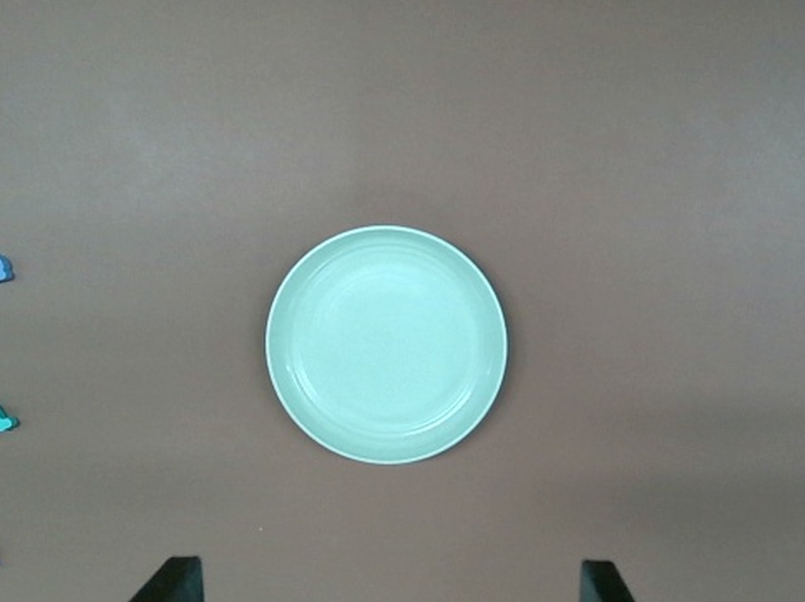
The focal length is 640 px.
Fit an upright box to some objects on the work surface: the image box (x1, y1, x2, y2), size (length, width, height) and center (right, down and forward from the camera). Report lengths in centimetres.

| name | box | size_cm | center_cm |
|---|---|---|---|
| turquoise plate | [266, 226, 508, 464] | [19.4, 19.3, 2.1] | [-1.3, 3.8, 54.2] |

